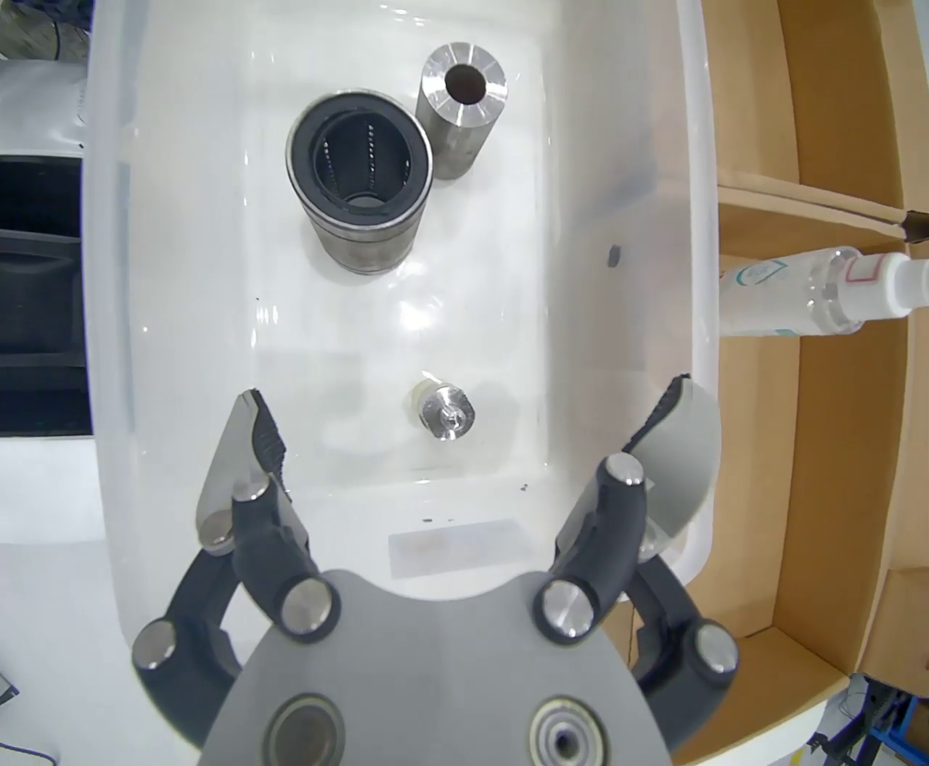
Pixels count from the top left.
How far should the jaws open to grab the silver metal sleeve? 3.6 cm
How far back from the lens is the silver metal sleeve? 14.3 cm
